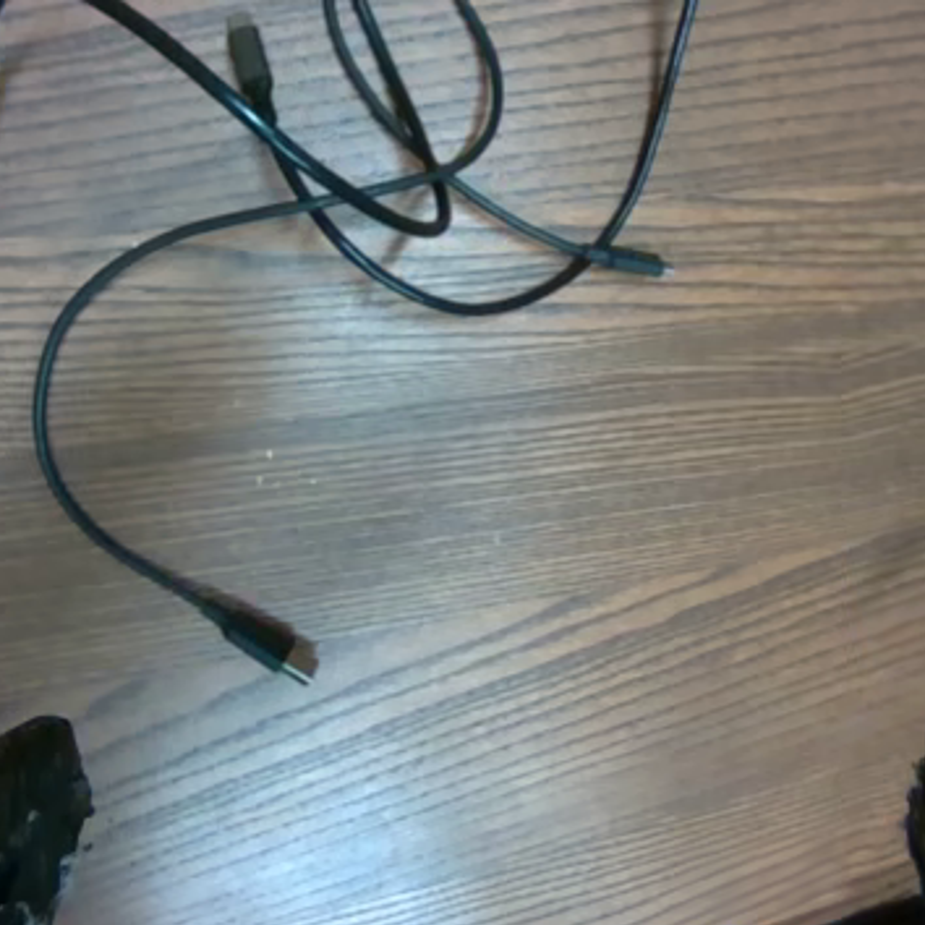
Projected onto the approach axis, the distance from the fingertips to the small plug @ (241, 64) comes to 26.0 centimeters.
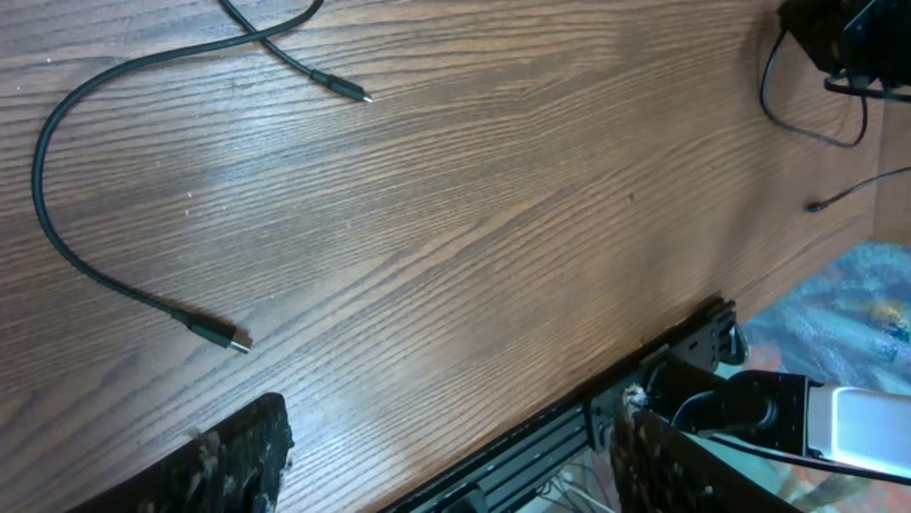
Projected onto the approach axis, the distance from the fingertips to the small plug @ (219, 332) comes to 16.5 centimeters.
